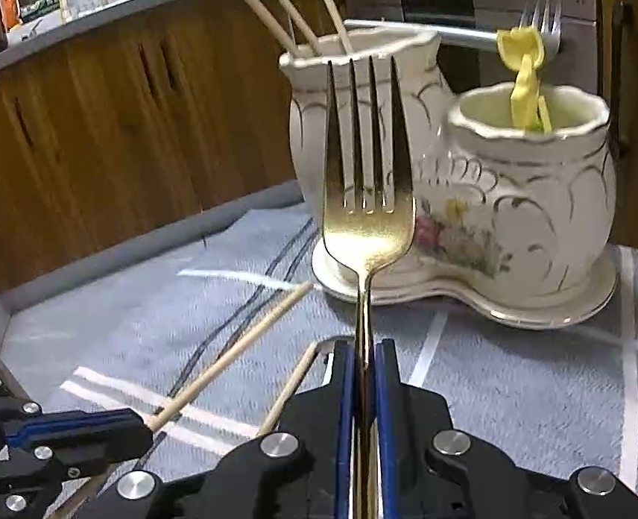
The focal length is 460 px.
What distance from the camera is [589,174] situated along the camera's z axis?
173 millimetres

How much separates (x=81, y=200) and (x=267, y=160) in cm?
59.6

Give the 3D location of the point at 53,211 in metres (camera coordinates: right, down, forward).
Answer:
(-0.816, -0.139, 1.230)

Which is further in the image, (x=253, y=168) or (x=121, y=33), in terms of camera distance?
(x=253, y=168)

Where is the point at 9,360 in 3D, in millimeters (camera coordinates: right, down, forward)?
(-950, 310, 1143)

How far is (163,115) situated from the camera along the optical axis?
1.23 metres

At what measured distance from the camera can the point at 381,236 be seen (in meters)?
0.13

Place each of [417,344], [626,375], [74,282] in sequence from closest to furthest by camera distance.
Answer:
[626,375]
[417,344]
[74,282]

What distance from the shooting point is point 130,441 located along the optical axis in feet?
0.55

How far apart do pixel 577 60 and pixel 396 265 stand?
1.063 feet

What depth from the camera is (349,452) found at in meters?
0.08

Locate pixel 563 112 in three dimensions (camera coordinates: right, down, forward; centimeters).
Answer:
(12.7, -7.7, 20.6)

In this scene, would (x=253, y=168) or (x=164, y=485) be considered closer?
(x=164, y=485)

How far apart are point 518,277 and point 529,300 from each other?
0.02 metres

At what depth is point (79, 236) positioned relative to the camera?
130.0 cm

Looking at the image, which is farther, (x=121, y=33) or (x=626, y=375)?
(x=121, y=33)

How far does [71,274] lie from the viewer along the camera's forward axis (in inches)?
53.25

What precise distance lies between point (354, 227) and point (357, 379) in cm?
4.6

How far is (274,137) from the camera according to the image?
1.38 metres

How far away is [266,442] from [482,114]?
0.20m

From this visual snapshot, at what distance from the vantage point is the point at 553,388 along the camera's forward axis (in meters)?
0.20

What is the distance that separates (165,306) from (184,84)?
1062mm

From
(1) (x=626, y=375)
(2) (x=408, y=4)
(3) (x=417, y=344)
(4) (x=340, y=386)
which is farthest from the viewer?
(2) (x=408, y=4)
